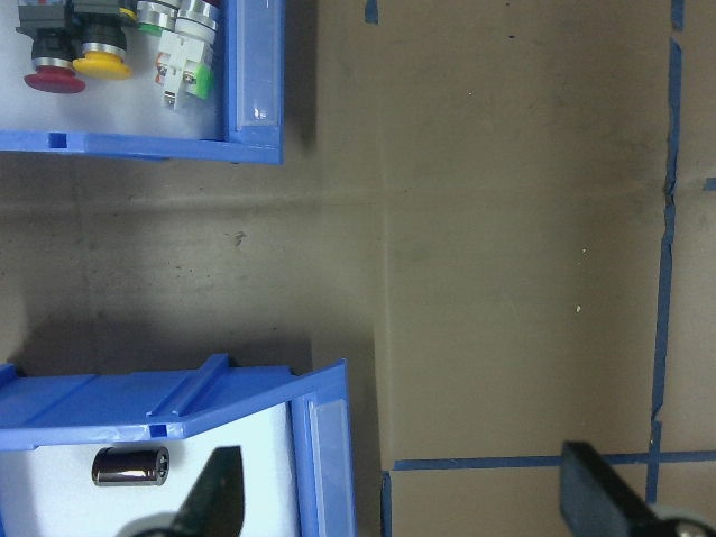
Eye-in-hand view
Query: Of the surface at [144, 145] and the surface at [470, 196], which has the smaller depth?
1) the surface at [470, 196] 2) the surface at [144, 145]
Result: 2)
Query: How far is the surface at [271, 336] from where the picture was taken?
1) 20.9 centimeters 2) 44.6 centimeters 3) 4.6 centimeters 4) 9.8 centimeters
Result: 2)
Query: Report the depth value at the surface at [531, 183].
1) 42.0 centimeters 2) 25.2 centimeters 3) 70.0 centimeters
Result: 1)
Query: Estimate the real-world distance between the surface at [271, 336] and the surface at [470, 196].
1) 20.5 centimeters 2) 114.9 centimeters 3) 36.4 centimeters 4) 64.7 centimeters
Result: 1)
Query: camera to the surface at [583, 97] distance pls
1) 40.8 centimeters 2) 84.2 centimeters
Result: 1)
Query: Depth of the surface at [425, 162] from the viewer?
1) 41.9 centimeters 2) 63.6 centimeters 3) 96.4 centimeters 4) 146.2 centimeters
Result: 1)
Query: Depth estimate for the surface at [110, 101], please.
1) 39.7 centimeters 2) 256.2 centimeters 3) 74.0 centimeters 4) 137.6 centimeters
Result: 1)
